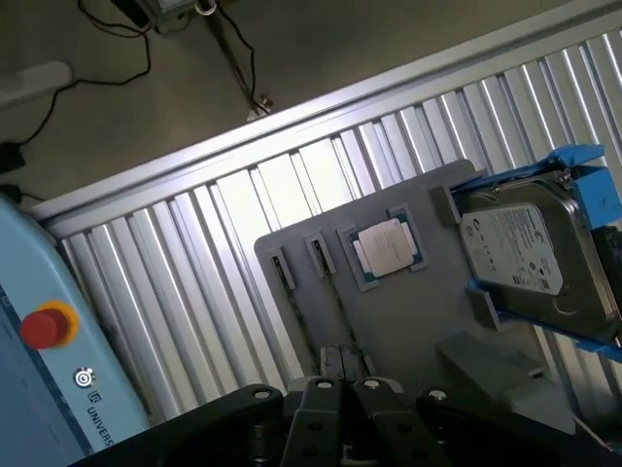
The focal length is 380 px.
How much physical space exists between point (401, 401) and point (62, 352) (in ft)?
1.007

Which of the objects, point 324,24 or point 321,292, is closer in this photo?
point 321,292

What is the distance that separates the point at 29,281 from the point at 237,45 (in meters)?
1.055

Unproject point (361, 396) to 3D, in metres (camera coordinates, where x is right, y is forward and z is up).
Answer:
(0.014, 0.102, -0.042)

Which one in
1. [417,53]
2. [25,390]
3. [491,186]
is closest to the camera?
[491,186]

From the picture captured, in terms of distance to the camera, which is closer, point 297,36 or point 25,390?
point 25,390

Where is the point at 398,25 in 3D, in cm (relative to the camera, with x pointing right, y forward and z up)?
(27.0, 115.5, 64.6)

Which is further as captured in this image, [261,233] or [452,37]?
[452,37]

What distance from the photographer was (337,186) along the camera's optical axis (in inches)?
13.60

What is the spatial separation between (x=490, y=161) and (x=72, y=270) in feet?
1.293

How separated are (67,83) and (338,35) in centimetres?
84.2

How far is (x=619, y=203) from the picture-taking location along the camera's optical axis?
187 millimetres

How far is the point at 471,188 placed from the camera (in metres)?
0.286

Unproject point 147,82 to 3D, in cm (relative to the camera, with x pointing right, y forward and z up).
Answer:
(-50.5, 117.6, 48.3)

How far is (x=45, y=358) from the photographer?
0.304 metres

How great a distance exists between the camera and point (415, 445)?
7.6cm

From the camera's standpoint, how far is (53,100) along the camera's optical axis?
117.6 centimetres

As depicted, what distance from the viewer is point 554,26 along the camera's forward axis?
347 millimetres

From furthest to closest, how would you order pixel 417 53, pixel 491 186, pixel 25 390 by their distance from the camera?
1. pixel 417 53
2. pixel 25 390
3. pixel 491 186

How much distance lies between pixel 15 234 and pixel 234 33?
1.056m

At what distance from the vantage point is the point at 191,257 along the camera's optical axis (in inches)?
13.74

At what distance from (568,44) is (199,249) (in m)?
0.385

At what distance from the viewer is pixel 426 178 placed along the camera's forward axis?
1.113 feet
